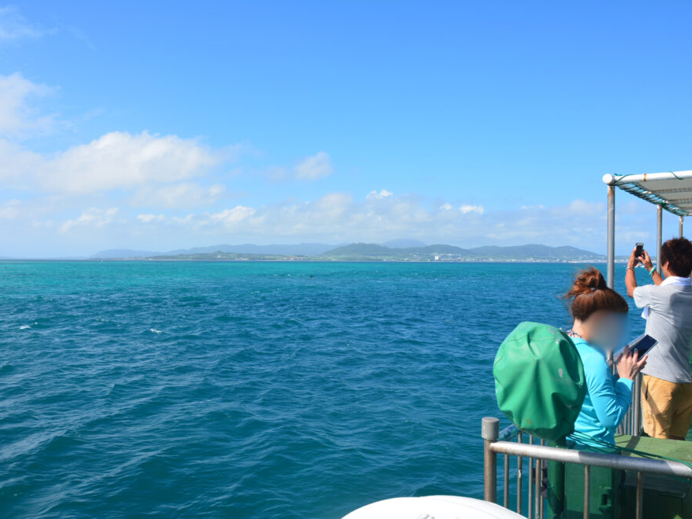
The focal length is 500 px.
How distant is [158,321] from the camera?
39.6 m

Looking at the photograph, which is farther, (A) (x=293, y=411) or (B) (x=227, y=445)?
(A) (x=293, y=411)

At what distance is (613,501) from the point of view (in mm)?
3629

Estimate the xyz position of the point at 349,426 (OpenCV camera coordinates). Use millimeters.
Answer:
(86, 4762, 14218)

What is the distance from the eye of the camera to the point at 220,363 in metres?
23.2

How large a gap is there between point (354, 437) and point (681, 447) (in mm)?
10164

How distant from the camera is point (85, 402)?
1674cm

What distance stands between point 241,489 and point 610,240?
8.72m

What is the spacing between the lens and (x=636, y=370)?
3.30 metres

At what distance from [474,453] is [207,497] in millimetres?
6450

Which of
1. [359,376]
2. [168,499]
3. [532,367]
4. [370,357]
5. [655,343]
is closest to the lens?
[532,367]

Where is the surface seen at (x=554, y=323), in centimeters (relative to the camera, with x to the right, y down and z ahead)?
(1588, 490, 3832)

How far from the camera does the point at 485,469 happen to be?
3348 millimetres

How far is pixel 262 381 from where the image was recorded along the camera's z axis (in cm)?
1978

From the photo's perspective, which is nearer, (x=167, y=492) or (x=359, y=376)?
(x=167, y=492)

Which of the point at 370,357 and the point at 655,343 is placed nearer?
the point at 655,343

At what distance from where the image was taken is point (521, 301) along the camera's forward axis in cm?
6012

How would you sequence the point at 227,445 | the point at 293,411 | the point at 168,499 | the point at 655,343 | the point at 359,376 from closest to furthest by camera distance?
the point at 655,343 → the point at 168,499 → the point at 227,445 → the point at 293,411 → the point at 359,376

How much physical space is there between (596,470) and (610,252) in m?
2.97

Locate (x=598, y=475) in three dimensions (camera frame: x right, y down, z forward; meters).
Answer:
(1.83, 1.56, 3.64)

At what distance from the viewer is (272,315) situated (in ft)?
142

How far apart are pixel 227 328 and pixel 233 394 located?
18087 mm

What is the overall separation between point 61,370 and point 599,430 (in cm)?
2365
